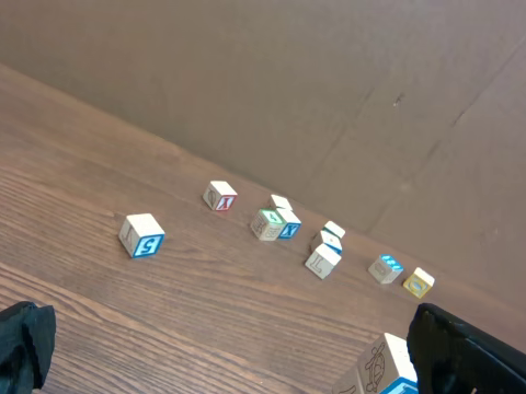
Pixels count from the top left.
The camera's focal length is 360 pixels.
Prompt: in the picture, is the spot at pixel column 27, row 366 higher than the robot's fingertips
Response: no

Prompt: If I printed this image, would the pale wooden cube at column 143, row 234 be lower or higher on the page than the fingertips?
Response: higher

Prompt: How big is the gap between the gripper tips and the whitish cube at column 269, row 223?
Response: 37.9 cm

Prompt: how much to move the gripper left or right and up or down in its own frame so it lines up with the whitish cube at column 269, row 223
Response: right by 6.6 cm; down by 16.5 cm

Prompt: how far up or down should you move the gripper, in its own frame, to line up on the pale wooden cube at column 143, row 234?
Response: down by 10.7 cm

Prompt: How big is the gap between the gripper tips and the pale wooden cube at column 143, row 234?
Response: 25.2 cm

